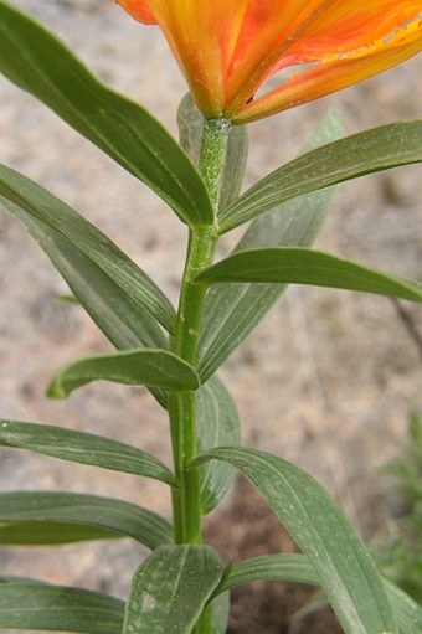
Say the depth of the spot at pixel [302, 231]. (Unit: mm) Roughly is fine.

454

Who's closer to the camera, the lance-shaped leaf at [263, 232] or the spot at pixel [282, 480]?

spot at pixel [282, 480]

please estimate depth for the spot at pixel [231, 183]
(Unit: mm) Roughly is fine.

423

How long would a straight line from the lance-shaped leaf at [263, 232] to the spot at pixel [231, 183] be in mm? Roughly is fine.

34

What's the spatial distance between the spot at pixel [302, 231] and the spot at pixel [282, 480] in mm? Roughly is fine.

96

